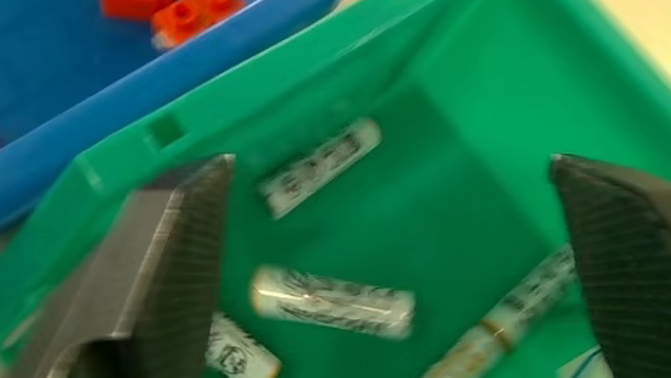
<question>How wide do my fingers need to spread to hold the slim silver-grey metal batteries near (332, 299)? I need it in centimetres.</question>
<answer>1.6 centimetres</answer>
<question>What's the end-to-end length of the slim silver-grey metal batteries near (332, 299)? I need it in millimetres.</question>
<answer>57 millimetres</answer>
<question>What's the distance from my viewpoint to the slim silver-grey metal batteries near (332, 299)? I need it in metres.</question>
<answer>0.195 metres</answer>
